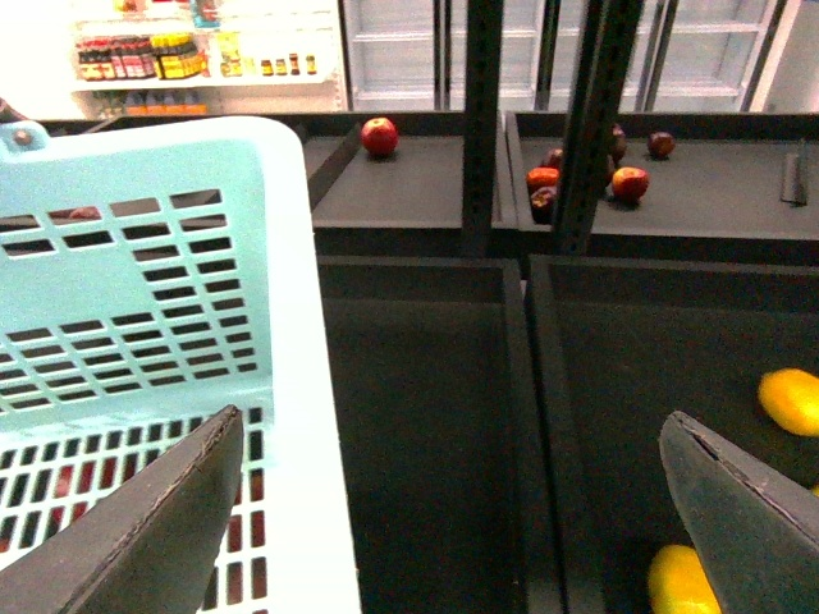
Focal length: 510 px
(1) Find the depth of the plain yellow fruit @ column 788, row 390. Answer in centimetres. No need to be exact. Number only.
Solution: 58
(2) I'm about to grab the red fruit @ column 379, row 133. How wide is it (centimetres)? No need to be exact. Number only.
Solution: 10
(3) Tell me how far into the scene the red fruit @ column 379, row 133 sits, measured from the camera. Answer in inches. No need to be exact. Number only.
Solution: 54
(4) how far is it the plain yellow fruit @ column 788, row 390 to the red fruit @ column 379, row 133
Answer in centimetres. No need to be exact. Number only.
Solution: 109
